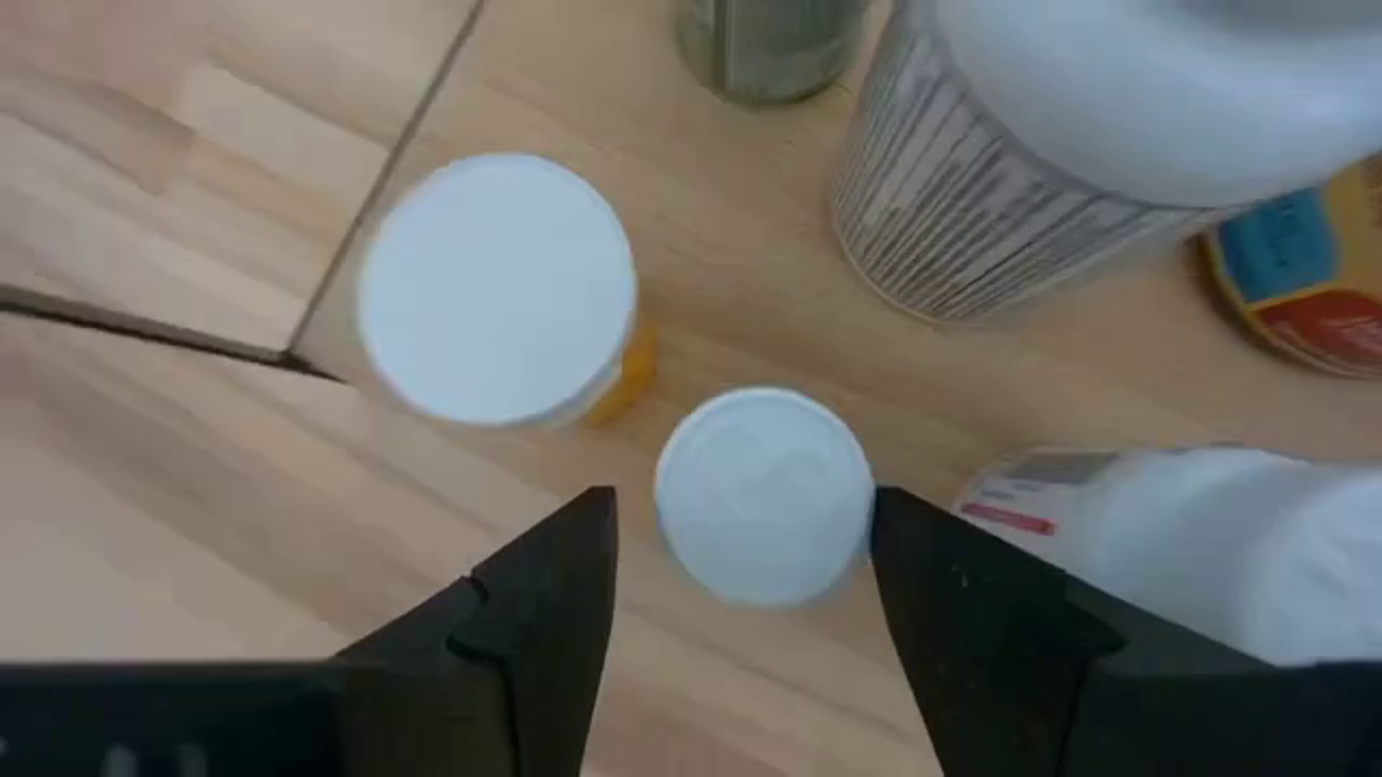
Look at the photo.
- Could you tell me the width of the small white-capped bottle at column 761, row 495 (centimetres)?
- 3.2 centimetres
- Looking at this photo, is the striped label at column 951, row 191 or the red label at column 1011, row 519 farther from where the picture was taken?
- The red label
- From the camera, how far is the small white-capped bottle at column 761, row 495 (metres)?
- 0.103 metres
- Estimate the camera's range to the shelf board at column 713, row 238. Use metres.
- 0.180 metres
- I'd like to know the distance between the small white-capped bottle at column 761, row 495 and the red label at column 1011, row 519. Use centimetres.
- 5.7 centimetres
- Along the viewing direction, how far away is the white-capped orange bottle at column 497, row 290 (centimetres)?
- 10.9 centimetres
